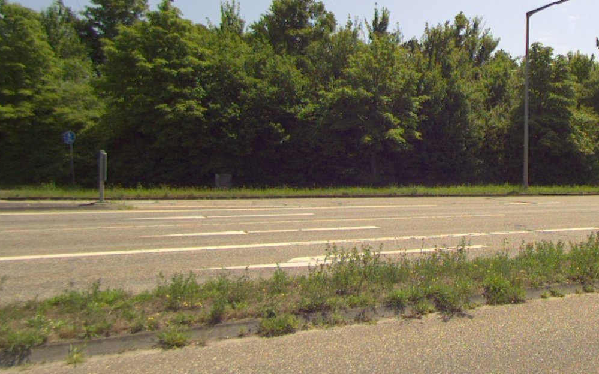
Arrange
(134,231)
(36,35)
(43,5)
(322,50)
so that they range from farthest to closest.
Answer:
(43,5) > (36,35) > (322,50) > (134,231)

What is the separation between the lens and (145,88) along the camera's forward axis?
96.4 feet

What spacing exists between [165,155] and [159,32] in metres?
5.79

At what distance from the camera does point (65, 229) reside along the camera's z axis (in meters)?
12.2

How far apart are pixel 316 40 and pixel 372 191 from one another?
1398 cm

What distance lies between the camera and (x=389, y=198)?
21.1m

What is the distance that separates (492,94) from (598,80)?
29.4 feet

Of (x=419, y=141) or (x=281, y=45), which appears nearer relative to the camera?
(x=419, y=141)

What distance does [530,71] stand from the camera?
106 ft

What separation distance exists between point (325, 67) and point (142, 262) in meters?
25.2

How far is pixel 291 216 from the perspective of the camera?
1465cm

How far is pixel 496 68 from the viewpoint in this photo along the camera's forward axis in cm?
3643

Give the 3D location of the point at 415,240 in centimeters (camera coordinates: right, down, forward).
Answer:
(216, 96, 1083)

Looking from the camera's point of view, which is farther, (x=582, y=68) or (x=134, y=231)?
(x=582, y=68)

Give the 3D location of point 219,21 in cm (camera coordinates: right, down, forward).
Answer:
(-468, -953, 3623)

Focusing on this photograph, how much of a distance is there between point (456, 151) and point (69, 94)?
2114cm

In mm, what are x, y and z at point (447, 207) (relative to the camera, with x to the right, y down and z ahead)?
(4560, 627, 17782)

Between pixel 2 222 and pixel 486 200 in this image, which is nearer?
pixel 2 222

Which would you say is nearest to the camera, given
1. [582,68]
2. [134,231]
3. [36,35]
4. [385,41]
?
[134,231]

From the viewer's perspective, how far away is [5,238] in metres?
10.7

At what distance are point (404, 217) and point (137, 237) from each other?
646 cm

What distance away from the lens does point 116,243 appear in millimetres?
10388

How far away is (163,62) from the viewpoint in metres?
30.3
